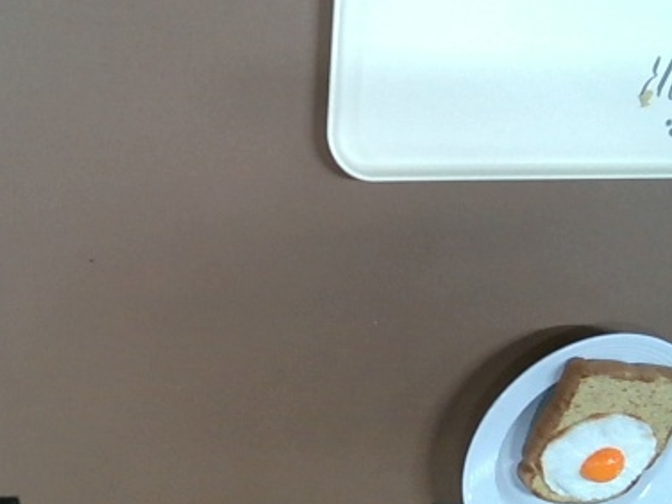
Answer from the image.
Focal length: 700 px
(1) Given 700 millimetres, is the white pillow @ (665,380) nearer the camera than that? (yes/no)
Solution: I can't see the white pillow here.
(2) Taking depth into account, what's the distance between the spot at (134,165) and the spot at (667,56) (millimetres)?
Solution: Roughly 376 millimetres.
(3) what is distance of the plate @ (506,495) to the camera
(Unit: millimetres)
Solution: Approximately 574 millimetres.
